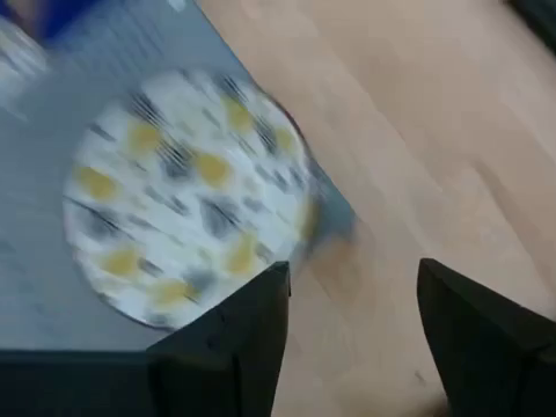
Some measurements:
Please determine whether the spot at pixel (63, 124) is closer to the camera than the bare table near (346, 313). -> yes
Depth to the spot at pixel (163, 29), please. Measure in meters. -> approximately 0.268 m
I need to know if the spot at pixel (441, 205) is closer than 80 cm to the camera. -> yes
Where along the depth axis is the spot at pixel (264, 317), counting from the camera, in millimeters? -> approximately 73 mm
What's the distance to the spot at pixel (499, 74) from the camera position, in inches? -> approximately 12.9 in
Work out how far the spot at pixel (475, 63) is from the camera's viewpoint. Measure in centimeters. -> approximately 33.5 cm
